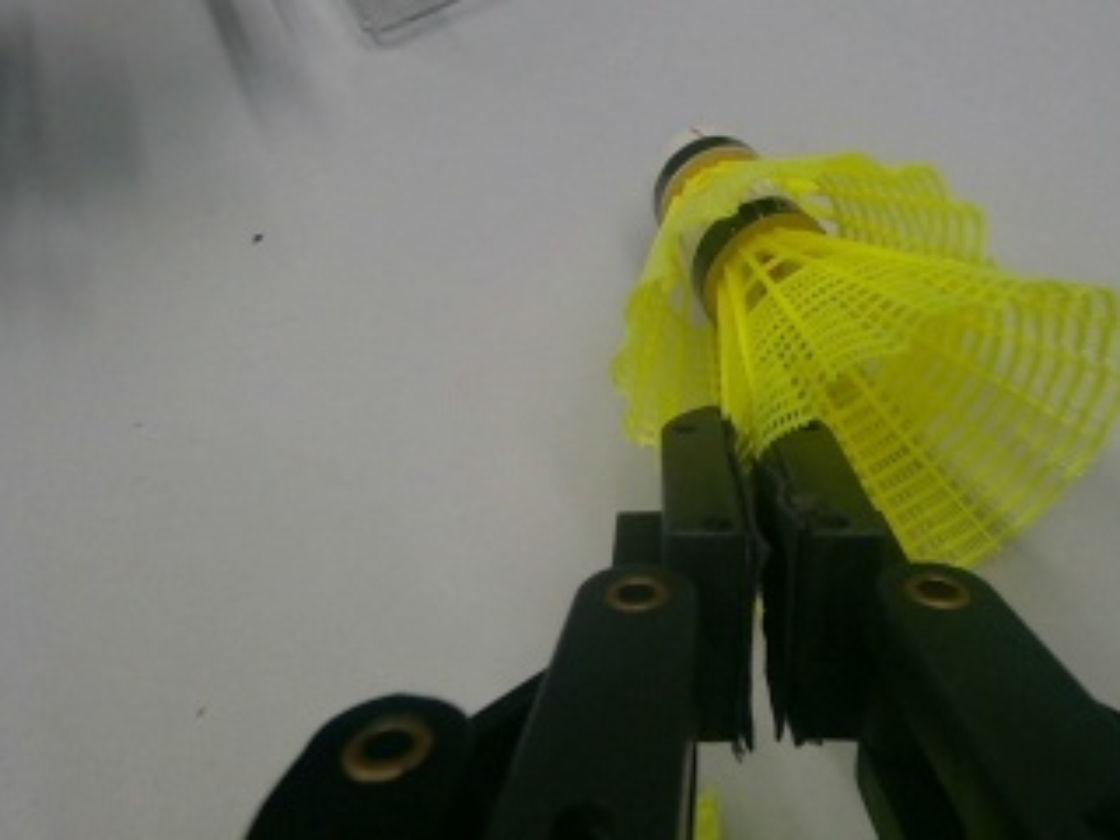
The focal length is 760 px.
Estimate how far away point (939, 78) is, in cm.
20.0
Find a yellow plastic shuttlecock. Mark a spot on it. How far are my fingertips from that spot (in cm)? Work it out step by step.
Where the fingertips would meet: at (734, 464), depth ~ 11.2 cm
Yellow plastic shuttlecock: at (827, 309), depth ~ 10.6 cm
Ahead = object depth - fingertip depth = 10.6 - 11.2 = -0.6 cm
Right of the fingertips ~ 1.3 cm
Down from the fingertips ~ -2.2 cm
Straight-line distance = sqrt(ahead**2 + right**2 + down**2) = sqrt((-0.6)**2 + 1.3**2 + (-2.2)**2) = 2.6 cm
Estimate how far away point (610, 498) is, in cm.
14.8
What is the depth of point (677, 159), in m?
0.162
